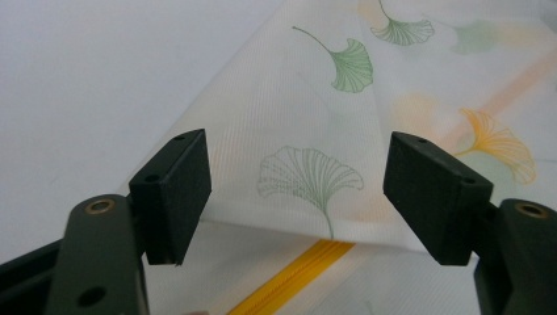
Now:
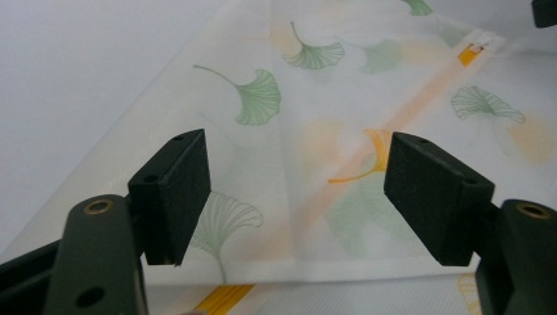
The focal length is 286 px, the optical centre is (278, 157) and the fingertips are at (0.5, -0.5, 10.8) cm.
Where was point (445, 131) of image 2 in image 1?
[548, 119]
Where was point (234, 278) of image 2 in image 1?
[340, 235]
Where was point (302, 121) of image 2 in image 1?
[396, 93]
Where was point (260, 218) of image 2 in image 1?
[361, 181]
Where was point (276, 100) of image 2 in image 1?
[369, 70]
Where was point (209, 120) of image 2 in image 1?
[308, 82]
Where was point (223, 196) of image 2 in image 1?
[325, 156]
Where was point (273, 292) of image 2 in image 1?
[376, 253]
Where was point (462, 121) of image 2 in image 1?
out of view
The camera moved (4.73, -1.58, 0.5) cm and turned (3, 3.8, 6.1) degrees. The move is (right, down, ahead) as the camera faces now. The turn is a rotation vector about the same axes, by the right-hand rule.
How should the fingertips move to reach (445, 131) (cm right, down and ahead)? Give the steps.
Same point in image 1: (548, 119)
Lens distortion: small
With the camera's turn undone = (548, 119) rotated by (-3, -3.8, -6.1) degrees = (508, 110)
Shift in x = 508 - 445 = 63 px
Pixels from centre = 508 - 278 = 230 px
Depth = (focal length * move right - pixels from centre * move ahead) / shift = (286 * 4.73 - 230 * 0.5) / 63 = (1352.78 - 115) / 63 = 1237.78 / 63 = 19.6 cm
Right of the camera = (x - centre x) * depth / focal length = (445 - 278) * 19.6 / 286 = 11.4 cm
Down from the camera = (y - centre y) * depth / focal length = (131 - 157) * 19.6 / 286 = -1.8 cm
From the fingertips = (right, down, depth) - fingertips = (11.4, -1.8, 19.6) - (0.5, -0.5, 10.8) = (10.9, -1.3, 8.8) cm
If I closed now, would that point be between the fingertips? no
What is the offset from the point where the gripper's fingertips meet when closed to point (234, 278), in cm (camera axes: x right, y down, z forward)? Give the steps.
Same point in image 1: (340, 235)
Lens distortion: small
With the camera's turn undone = (340, 235) rotated by (-3, -3.8, -6.1) degrees = (330, 244)
Shift in x = 330 - 234 = 96 px
Pixels from centre = 330 - 278 = 52 px
Depth = (focal length * move right - pixels from centre * move ahead) / shift = (286 * 4.73 - 52 * 0.5) / 96 = (1352.78 - 26) / 96 = 1326.78 / 96 = 13.8 cm
Right of the camera = (x - centre x) * depth / focal length = (234 - 278) * 13.8 / 286 = -2.1 cm
Down from the camera = (y - centre y) * depth / focal length = (278 - 157) * 13.8 / 286 = 5.8 cm
From the fingertips = (right, down, depth) - fingertips = (-2.1, 5.8, 13.8) - (0.5, -0.5, 10.8) = (-2.6, 6.3, 3.0) cm
If I closed now, would that point be between the fingertips? no
